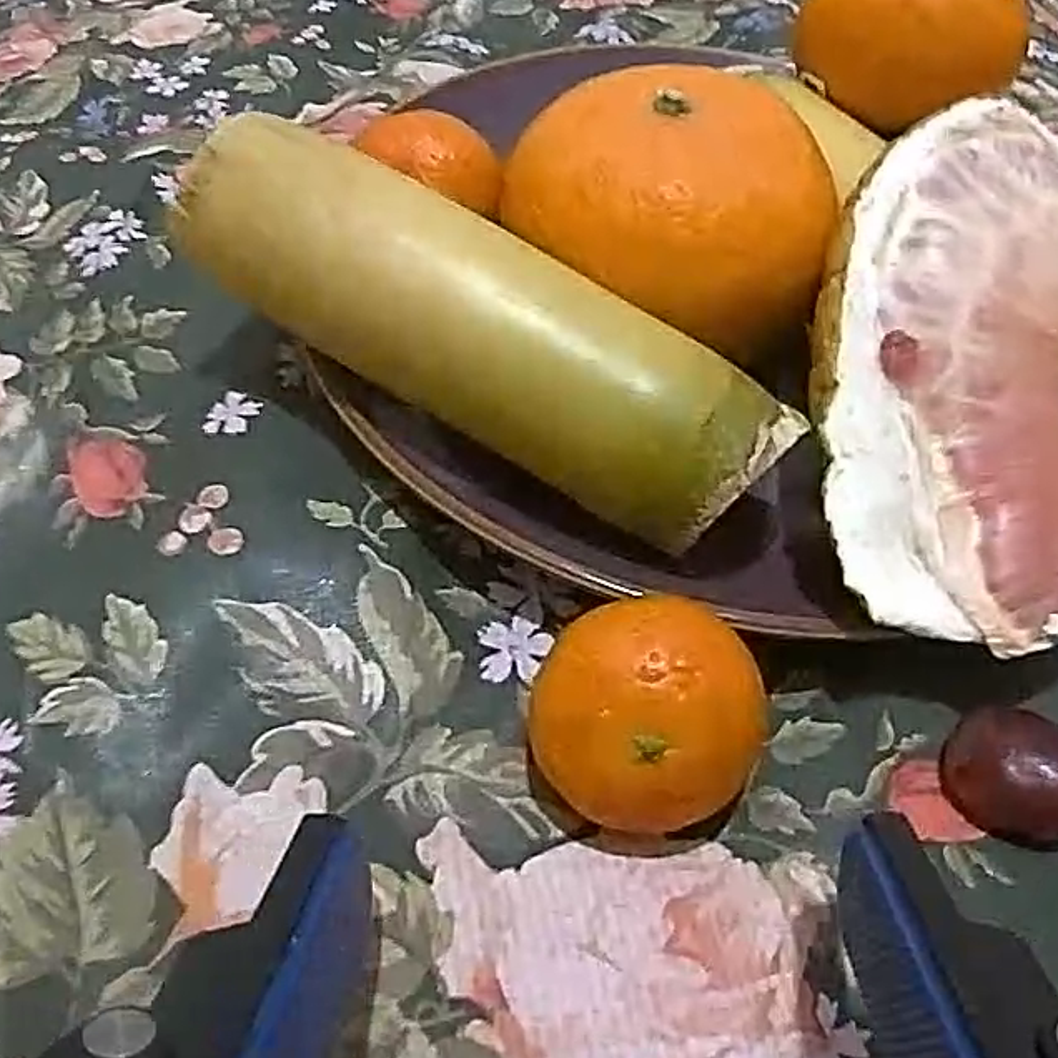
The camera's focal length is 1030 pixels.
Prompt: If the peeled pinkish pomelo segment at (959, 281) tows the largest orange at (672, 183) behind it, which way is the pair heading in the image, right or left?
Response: right

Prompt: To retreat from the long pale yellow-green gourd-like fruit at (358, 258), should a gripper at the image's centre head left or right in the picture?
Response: right

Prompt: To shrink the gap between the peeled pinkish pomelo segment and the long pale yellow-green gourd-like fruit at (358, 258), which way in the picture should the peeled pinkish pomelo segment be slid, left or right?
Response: left

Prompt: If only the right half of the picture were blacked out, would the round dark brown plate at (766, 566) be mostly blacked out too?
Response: yes

